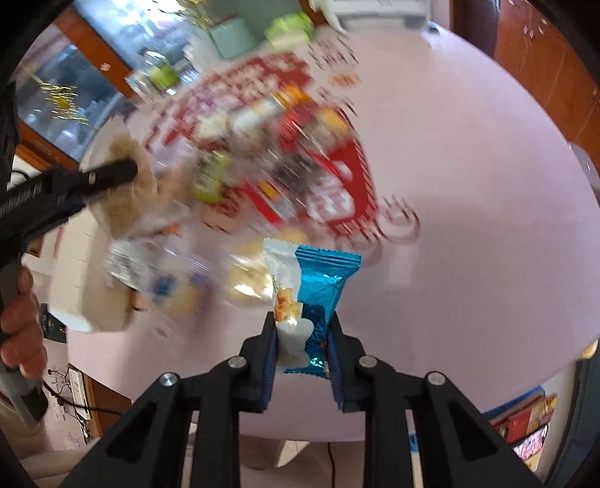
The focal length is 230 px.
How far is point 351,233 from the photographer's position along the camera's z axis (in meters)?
0.203

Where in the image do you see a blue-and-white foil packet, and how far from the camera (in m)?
(318, 285), 0.101 m

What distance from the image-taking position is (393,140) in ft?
0.724

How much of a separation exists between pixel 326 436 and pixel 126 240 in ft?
0.964

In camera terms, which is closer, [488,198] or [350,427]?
[350,427]

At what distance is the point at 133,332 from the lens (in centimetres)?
24.4

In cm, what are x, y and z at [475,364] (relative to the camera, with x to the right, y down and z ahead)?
(14.8, 9.0, 13.8)

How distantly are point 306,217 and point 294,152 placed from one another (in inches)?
2.97

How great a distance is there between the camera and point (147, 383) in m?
0.216

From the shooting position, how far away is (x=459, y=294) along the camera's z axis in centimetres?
16.0

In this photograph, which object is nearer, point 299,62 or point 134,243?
point 134,243

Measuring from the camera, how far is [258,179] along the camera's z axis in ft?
0.729

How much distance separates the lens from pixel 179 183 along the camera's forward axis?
24.4cm

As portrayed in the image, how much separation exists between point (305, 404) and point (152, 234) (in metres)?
0.257

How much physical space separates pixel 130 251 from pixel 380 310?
0.267 metres

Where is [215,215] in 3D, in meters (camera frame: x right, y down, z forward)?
(-0.101, -0.050, 0.254)

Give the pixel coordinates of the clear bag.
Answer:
(128, 187)

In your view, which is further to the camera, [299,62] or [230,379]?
[299,62]

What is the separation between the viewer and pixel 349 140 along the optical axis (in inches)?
8.93
